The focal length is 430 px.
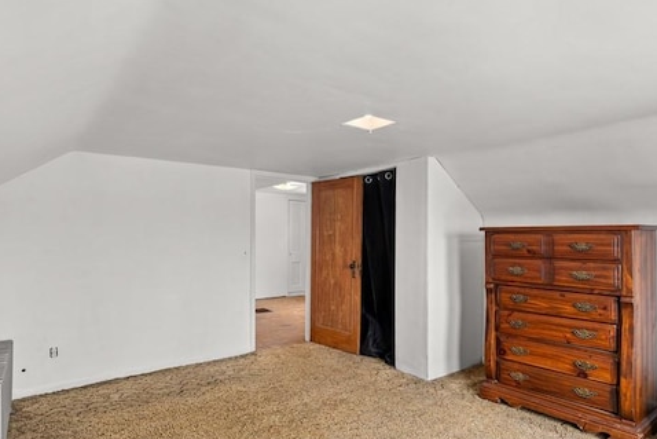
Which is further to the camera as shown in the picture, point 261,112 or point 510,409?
point 510,409

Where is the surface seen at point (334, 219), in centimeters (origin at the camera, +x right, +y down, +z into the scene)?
(7, 1, 490)

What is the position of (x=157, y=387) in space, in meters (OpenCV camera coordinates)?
(-1.46, 1.44, 3.58)

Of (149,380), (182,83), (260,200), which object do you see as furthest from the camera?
(260,200)

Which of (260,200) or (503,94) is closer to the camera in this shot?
(503,94)

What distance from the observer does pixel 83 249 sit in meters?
3.72

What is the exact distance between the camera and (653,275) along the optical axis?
2.91 m

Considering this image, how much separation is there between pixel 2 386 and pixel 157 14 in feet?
6.93

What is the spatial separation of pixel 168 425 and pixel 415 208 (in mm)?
2683

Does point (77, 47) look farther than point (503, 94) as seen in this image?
No

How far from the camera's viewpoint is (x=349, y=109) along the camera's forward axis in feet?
8.20

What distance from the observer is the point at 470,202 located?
13.8 ft

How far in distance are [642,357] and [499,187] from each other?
5.53ft

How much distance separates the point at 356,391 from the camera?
3478 millimetres

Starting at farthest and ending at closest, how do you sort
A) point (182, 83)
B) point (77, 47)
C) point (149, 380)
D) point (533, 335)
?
point (149, 380)
point (533, 335)
point (182, 83)
point (77, 47)

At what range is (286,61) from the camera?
6.07 ft

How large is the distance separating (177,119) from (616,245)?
291cm

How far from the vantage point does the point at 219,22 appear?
1.52 meters

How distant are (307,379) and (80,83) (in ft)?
9.65

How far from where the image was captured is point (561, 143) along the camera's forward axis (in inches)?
118

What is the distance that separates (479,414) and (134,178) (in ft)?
11.7

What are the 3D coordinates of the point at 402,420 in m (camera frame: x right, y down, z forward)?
(0.52, 1.42, 2.92)

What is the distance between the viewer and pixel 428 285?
383 cm
